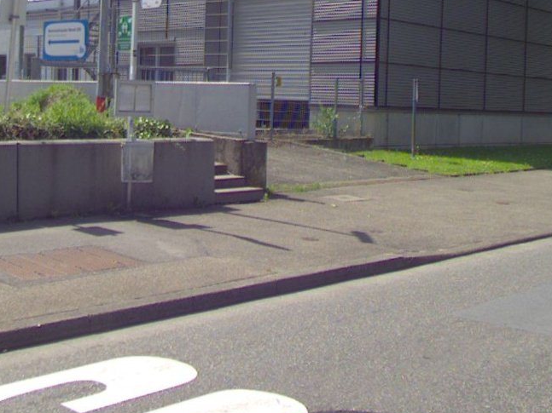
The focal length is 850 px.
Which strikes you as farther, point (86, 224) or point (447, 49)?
point (447, 49)

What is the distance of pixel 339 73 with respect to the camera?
2293 cm

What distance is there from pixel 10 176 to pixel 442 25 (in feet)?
58.7

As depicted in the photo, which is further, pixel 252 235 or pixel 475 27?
pixel 475 27

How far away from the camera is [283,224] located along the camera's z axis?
10104mm

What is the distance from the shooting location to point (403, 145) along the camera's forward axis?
23.4 metres

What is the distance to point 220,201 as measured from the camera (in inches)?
454

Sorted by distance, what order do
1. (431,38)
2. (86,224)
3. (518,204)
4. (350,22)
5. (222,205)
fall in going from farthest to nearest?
(431,38), (350,22), (518,204), (222,205), (86,224)

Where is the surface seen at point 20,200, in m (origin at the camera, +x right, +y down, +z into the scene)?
(-2.77, -0.04, 8.96)

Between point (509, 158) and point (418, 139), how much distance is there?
2269mm

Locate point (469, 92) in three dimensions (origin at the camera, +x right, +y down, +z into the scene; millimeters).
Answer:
(5540, -3263, 25938)

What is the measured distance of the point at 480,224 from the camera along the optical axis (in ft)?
37.1

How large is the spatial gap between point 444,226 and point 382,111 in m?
11.9

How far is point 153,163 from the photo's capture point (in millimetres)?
9838

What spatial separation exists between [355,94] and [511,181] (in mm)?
6526

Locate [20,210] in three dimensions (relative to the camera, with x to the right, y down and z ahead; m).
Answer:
(-2.76, 0.07, 8.96)

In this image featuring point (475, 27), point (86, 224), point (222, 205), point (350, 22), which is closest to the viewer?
point (86, 224)

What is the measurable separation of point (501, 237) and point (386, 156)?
9194 millimetres

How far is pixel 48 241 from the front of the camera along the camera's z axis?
26.2 ft

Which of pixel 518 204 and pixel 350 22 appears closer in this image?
pixel 518 204

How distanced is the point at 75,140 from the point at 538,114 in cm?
2309

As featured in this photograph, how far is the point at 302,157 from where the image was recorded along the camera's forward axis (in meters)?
16.8

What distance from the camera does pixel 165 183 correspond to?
10.7m
